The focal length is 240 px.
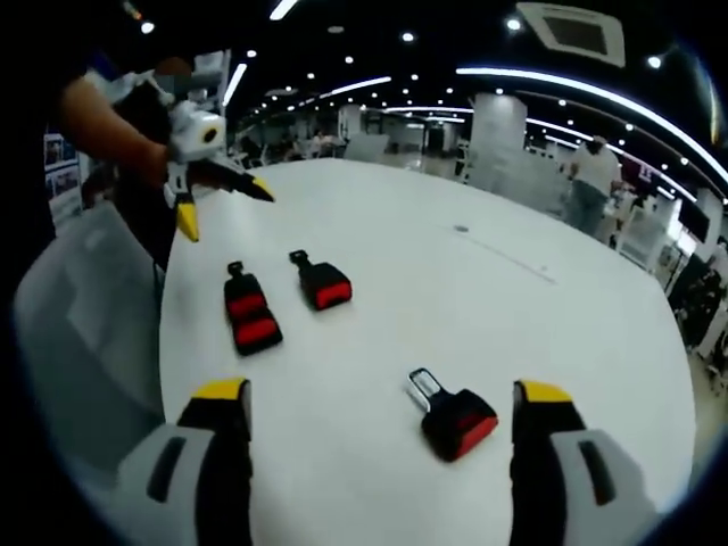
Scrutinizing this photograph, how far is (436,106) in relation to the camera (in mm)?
4590

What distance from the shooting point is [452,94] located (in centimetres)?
418.0

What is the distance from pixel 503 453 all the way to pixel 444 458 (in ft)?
0.173

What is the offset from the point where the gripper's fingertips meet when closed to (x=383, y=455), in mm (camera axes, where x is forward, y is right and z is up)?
(19, 5, -71)

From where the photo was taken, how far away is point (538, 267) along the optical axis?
396 millimetres

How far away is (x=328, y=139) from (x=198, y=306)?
5.478m

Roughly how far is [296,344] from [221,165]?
26.6 centimetres

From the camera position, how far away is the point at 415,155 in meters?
5.346

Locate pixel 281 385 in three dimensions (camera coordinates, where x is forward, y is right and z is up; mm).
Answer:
(191, -82, -96)

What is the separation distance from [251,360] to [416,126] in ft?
20.517

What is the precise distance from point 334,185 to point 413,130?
18.069 ft

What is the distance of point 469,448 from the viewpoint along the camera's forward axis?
0.130 meters

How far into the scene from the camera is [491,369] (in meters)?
0.212

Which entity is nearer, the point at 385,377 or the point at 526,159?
the point at 385,377

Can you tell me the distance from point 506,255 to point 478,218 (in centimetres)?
21.8

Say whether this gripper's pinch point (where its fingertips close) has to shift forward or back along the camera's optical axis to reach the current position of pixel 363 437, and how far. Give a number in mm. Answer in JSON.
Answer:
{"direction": "forward", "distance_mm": 32}

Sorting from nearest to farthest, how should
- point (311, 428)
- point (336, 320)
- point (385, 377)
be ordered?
point (311, 428)
point (385, 377)
point (336, 320)

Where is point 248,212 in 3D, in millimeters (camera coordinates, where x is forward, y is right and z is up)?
(596, -348, 188)

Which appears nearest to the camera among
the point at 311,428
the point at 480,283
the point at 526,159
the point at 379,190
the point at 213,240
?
the point at 311,428

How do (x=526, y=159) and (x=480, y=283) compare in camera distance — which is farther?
(x=526, y=159)

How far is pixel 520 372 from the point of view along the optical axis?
8.06 inches

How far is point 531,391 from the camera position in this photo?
69 mm

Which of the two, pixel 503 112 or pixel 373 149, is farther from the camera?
pixel 503 112

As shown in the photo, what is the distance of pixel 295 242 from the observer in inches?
16.88

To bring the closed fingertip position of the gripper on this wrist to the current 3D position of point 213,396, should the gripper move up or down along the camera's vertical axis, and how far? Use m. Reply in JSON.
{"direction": "up", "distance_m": 0.020}

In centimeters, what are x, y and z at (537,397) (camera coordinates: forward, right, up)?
(6.5, 6.1, -4.4)

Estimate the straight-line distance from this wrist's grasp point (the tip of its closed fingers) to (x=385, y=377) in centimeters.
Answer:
8.7
